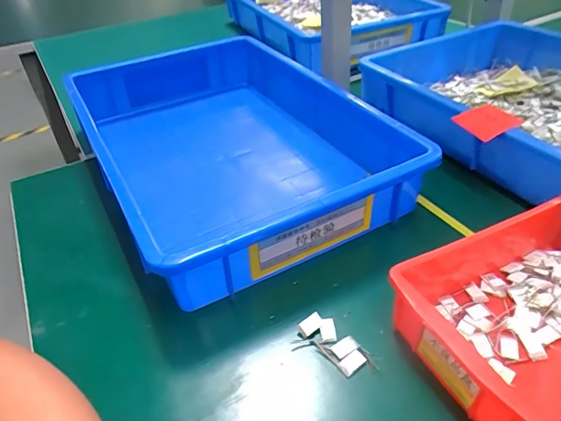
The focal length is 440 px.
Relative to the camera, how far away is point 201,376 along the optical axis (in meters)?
0.330

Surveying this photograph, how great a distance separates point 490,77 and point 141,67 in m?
0.478

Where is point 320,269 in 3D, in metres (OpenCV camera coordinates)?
(0.037, 0.054, 0.408)

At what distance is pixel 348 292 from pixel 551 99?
0.372m

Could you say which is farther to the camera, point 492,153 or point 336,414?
point 492,153

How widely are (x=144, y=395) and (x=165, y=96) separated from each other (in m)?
0.408

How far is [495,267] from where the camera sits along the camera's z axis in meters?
0.377

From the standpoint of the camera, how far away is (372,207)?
1.332ft

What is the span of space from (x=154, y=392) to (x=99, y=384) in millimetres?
43

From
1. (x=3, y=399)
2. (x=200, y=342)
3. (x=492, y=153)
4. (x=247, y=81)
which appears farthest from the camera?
(x=247, y=81)

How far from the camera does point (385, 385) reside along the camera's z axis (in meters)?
0.318

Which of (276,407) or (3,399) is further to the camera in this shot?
(276,407)

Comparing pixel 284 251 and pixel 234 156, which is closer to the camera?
pixel 284 251

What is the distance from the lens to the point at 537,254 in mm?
388

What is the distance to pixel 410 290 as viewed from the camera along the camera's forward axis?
314 mm

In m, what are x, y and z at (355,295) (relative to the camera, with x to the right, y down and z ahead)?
(0.066, 0.075, 0.386)

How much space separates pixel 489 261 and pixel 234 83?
17.56 inches

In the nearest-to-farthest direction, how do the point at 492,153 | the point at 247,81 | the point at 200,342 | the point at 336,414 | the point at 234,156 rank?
the point at 336,414 → the point at 200,342 → the point at 492,153 → the point at 234,156 → the point at 247,81

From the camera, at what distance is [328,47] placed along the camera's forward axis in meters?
0.580

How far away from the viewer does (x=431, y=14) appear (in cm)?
66.9

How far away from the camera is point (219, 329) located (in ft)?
1.188

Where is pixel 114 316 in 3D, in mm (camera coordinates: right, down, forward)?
(-140, 89, 370)

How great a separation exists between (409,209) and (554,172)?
0.133 m
